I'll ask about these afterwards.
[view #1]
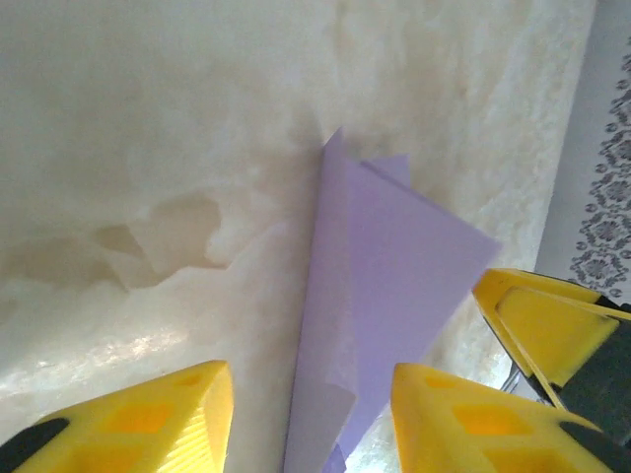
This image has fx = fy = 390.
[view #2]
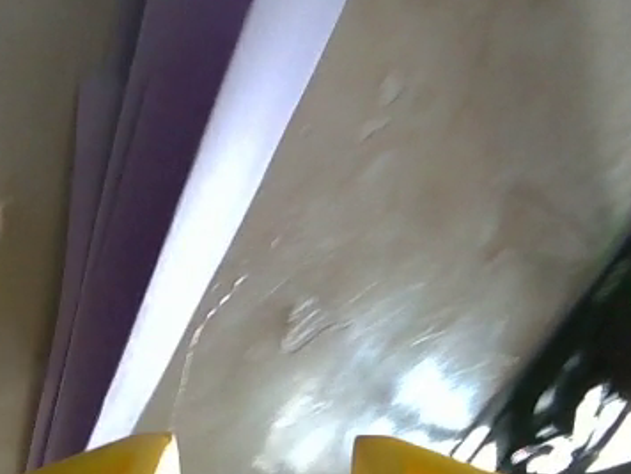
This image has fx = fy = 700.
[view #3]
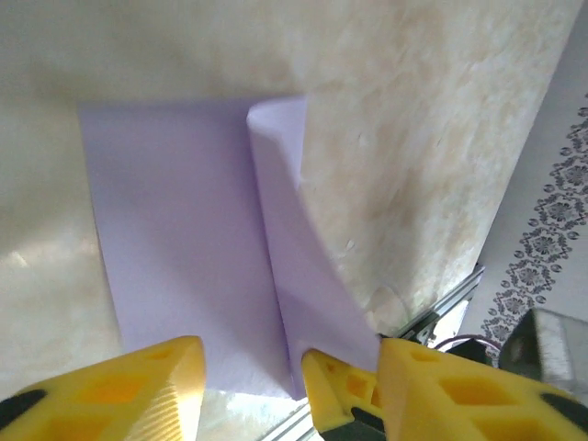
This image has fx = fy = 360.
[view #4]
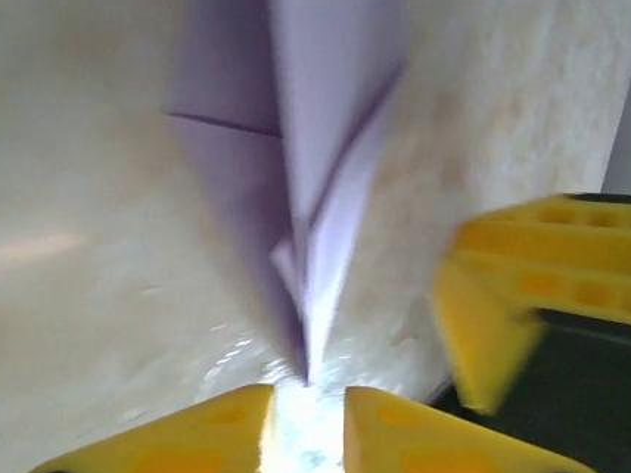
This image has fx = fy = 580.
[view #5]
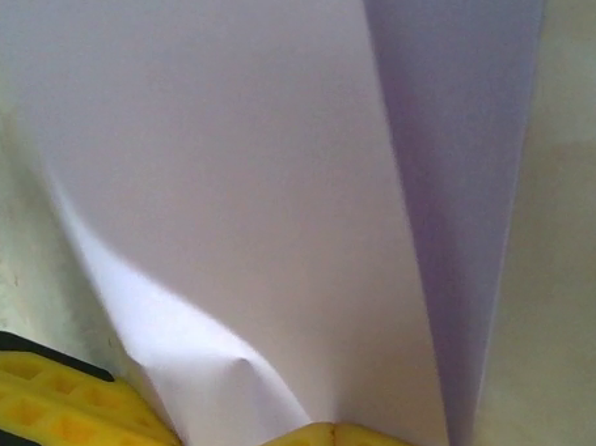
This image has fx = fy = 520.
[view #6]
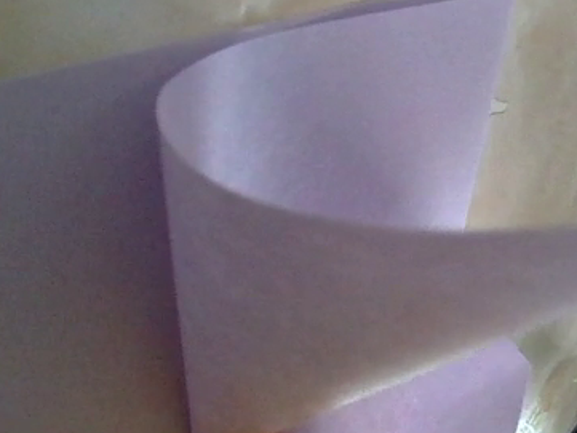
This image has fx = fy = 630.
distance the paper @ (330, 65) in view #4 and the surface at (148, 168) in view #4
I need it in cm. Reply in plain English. Looks like 7.3 centimetres.
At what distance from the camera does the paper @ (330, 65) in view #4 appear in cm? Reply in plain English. The paper @ (330, 65) in view #4 sits about 18.5 centimetres away.
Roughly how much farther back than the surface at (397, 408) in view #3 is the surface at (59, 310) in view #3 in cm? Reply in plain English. 3.9 centimetres more distance.
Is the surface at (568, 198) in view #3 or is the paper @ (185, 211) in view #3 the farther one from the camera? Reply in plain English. The surface at (568, 198) in view #3 lies farther out.
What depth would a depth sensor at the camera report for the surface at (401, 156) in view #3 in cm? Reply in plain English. Roughly 25.4 centimetres from the viewpoint.
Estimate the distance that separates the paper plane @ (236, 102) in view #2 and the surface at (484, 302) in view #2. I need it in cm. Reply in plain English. I get 14.9 centimetres.
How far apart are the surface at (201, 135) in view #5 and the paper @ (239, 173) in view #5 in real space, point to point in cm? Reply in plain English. Looks like 1.4 centimetres.
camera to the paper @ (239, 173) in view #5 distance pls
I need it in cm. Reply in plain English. The camera is 10.0 centimetres from the paper @ (239, 173) in view #5.
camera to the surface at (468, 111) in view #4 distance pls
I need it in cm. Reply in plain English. 27.5 centimetres from the camera.
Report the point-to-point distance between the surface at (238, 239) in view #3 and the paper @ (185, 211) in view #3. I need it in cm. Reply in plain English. I'd say 3.4 centimetres.
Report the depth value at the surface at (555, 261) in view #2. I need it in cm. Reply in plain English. 29.5 centimetres.
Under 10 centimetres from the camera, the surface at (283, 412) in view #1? No.
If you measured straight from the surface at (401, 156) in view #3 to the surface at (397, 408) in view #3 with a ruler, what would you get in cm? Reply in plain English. The distance is about 20.3 centimetres.
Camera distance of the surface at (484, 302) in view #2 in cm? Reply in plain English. The camera is 24.4 centimetres from the surface at (484, 302) in view #2.
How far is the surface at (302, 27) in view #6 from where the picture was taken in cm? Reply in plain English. Its depth is about 6.7 centimetres.
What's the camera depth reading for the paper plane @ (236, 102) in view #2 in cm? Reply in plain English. That's 12.2 centimetres.
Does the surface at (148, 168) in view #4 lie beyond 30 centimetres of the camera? No.
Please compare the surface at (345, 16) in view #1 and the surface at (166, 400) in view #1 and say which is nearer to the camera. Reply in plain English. The surface at (166, 400) in view #1 is closest.
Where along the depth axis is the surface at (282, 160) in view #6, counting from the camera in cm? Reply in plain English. Around 7.1 centimetres.
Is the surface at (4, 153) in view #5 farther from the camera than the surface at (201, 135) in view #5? Yes.
